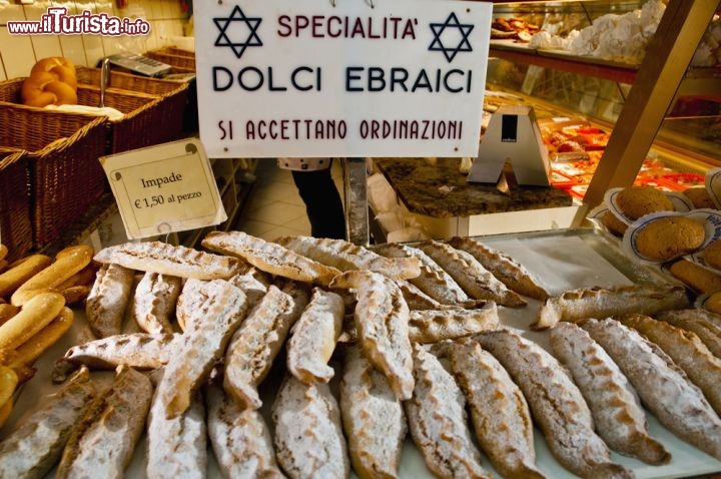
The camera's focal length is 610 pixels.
From one end to the other, the baked good on shelf @ (609, 302) is roughly 14.3 centimeters.
Edge to edge, the price label card @ (164, 188) spans 11.0 centimeters.
The distance between the lens and the metal display stand @ (355, 200) is 62.8 centimeters.
The distance separating the price label card @ (164, 188) and the baked good on shelf @ (609, 302) is roughly 44.0 centimeters.
The real-world width of the metal display stand @ (355, 200) is close to 2.2 centimeters.
